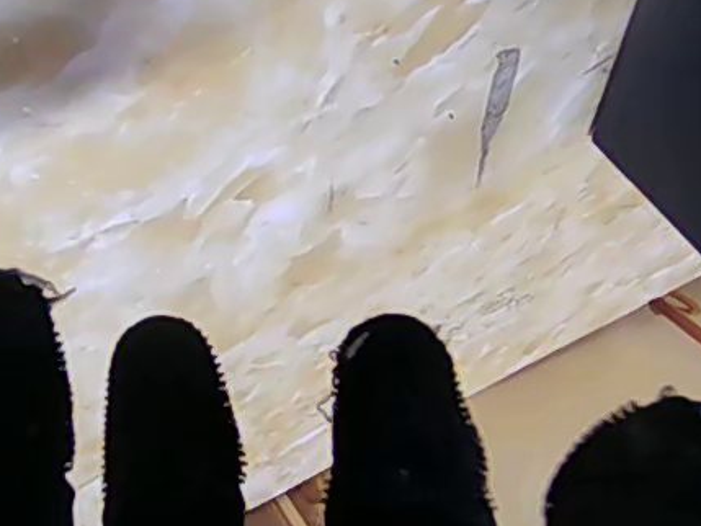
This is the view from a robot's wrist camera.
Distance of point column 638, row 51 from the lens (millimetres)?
293 mm
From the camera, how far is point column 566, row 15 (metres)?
0.272 m
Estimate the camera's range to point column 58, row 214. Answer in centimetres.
21.9 cm
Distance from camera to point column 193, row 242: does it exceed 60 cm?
nope
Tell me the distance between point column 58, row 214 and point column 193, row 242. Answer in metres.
0.048 m
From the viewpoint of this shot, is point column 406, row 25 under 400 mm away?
yep
